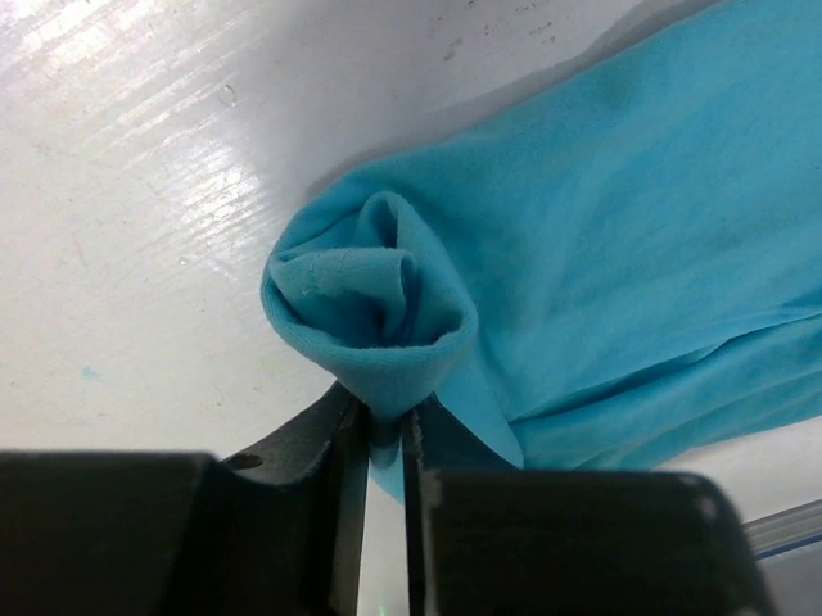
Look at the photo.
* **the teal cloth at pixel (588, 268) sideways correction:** right: 6.2 cm
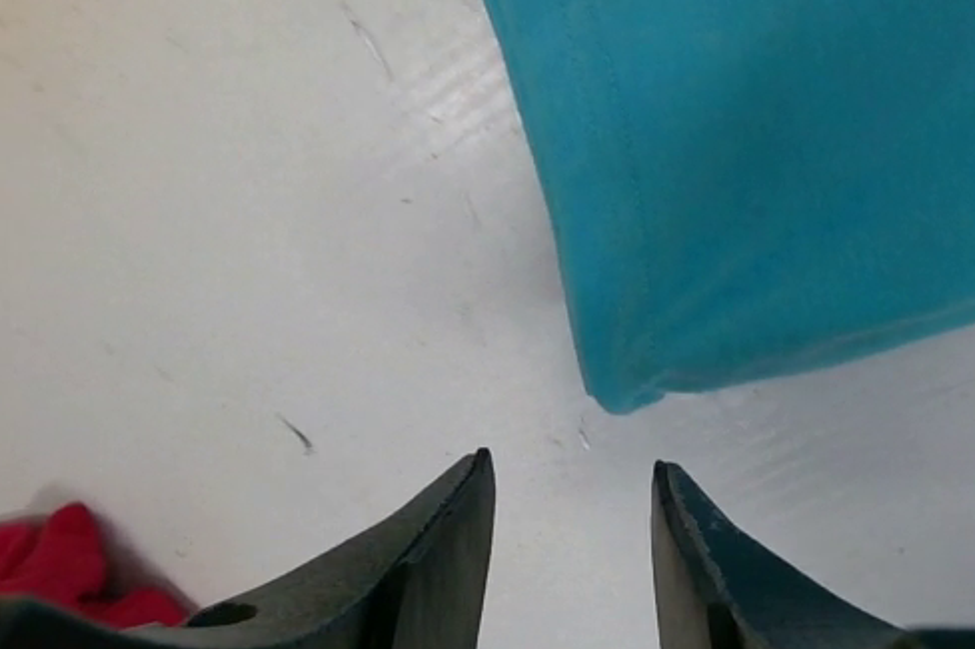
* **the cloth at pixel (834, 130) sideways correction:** right: 5.1 cm
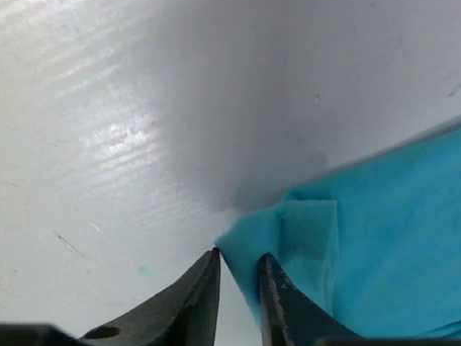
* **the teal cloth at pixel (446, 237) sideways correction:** right: 9.4 cm
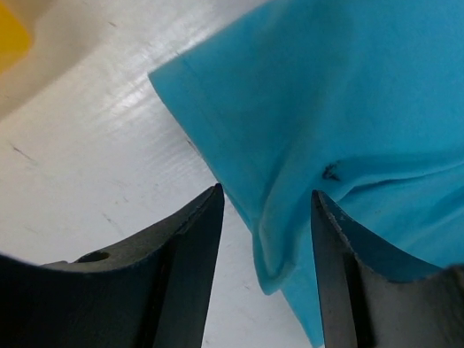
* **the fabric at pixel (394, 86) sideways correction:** right: 6.3 cm
